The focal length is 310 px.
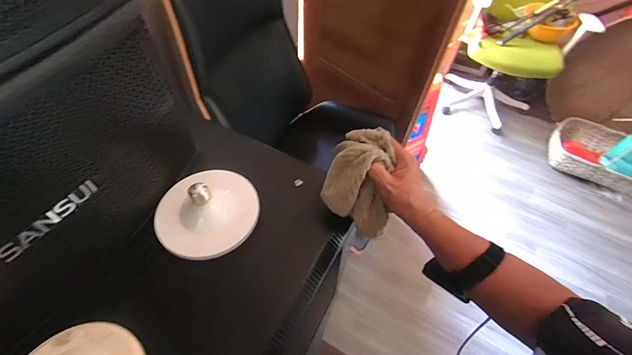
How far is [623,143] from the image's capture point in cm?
193.5

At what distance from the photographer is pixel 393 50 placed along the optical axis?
1.125 meters

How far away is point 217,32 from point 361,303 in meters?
1.201

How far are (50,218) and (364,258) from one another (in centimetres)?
134.5

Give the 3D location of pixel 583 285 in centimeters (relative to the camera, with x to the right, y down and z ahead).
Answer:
(139.2, 56.1, 159.1)

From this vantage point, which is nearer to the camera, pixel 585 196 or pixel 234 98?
pixel 234 98

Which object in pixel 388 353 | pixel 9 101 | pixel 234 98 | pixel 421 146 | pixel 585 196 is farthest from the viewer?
pixel 585 196

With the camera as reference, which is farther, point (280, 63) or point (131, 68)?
point (280, 63)

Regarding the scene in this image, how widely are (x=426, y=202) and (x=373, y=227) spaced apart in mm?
81

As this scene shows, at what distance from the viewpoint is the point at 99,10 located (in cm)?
36.0

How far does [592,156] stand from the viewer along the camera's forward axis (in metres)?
1.972

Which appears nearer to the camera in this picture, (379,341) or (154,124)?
(154,124)

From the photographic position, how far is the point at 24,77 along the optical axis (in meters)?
0.371

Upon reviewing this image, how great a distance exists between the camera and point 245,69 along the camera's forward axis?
3.360 feet

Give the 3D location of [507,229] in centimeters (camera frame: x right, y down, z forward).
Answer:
(107.0, 29.0, 170.3)

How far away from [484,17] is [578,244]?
60.85 inches

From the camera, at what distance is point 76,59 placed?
390 millimetres

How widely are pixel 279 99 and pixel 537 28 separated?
2.081 metres

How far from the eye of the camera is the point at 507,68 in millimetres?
1993

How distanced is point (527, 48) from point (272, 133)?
1969mm

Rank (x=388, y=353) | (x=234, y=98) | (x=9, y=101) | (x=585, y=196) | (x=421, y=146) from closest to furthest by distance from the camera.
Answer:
1. (x=9, y=101)
2. (x=234, y=98)
3. (x=388, y=353)
4. (x=421, y=146)
5. (x=585, y=196)

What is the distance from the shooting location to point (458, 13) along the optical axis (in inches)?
34.59

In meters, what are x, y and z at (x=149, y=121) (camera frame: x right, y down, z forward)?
(-0.259, -0.087, 0.474)
